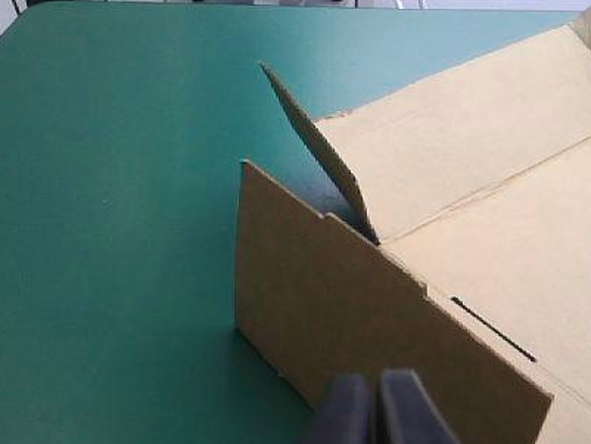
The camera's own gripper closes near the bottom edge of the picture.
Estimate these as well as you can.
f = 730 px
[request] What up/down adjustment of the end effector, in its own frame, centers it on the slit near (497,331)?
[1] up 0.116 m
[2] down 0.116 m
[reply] [2] down 0.116 m
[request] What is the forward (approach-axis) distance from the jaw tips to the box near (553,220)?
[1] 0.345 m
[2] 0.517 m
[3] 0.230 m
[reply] [1] 0.345 m
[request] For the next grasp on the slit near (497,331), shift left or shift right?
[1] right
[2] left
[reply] [1] right
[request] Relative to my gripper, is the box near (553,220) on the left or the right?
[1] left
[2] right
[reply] [2] right
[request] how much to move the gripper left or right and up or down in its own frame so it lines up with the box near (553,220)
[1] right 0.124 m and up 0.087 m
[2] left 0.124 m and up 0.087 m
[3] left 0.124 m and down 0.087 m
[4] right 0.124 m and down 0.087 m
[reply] [4] right 0.124 m and down 0.087 m
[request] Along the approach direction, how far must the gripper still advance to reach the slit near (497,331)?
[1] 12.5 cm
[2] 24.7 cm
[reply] [2] 24.7 cm
